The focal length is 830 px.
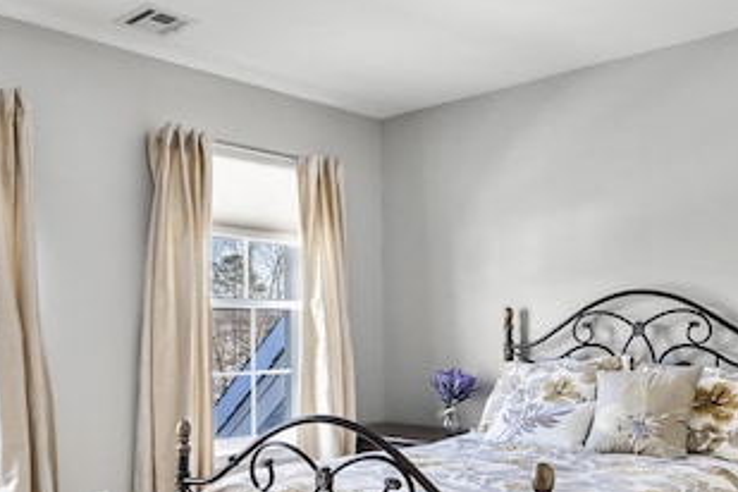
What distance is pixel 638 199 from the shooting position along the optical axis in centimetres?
392

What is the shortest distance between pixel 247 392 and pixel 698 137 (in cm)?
244

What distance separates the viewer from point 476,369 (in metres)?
4.42

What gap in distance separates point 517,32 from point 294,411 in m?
2.15

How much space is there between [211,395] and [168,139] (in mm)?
1156

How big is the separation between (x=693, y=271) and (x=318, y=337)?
1842 millimetres

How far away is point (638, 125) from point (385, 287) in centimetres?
167

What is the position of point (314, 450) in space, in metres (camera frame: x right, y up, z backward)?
(-0.28, -1.05, -4.18)

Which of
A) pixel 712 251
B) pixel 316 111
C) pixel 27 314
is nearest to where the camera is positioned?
pixel 27 314

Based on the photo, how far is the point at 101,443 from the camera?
341 cm

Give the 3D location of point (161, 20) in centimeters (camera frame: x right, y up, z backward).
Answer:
(-84, 90, -347)

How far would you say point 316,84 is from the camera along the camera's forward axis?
4.41 metres

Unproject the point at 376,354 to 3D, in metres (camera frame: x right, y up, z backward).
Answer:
(0.04, -0.64, -4.84)

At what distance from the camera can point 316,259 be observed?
4.40 metres

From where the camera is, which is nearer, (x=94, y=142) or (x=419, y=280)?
(x=94, y=142)

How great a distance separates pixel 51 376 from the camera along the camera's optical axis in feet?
10.7

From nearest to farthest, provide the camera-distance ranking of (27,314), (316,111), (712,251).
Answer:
(27,314), (712,251), (316,111)

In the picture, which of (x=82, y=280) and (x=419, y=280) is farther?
(x=419, y=280)

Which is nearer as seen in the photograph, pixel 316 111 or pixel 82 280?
pixel 82 280

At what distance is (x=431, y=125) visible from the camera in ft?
15.8

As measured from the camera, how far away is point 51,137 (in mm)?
3403

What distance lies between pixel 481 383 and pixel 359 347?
75cm

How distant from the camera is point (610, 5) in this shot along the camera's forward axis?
347 centimetres
